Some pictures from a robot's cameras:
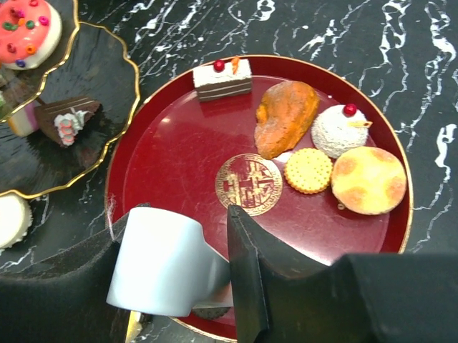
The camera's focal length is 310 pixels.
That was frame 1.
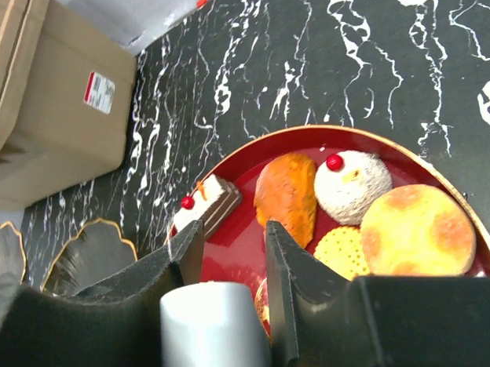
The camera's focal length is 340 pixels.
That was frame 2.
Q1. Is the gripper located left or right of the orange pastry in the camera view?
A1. left

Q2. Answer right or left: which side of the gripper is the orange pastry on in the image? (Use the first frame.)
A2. right

